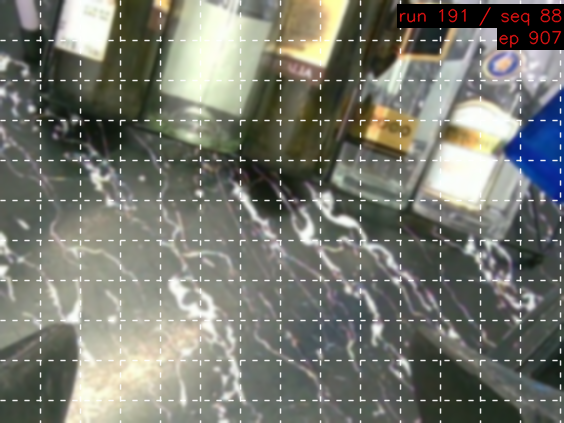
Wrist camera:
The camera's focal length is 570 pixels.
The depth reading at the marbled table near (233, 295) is 0.444 m.
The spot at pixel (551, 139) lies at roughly 0.408 m from the camera.
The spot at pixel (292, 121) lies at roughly 0.466 m from the camera.
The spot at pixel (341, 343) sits 0.461 m from the camera.
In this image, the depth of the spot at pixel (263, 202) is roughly 0.504 m.
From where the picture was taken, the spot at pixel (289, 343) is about 0.441 m away.
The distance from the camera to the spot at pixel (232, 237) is 0.472 m.
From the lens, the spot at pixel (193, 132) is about 0.456 m away.
